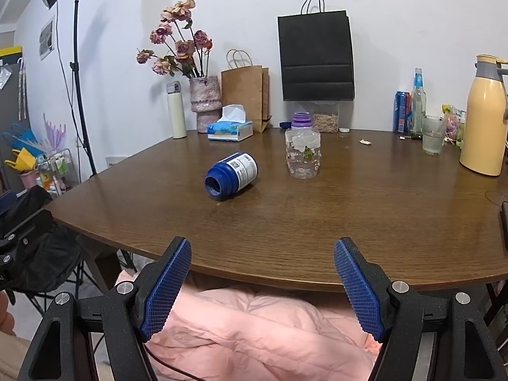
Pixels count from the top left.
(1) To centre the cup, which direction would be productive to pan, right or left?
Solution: Right
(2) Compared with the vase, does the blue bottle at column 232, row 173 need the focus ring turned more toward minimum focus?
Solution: Yes
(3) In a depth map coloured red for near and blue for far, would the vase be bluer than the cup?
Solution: Yes
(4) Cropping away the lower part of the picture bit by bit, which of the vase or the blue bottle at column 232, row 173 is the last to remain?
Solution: The vase
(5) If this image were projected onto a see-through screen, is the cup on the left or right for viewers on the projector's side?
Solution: Right
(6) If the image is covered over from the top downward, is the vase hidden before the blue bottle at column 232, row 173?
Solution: Yes
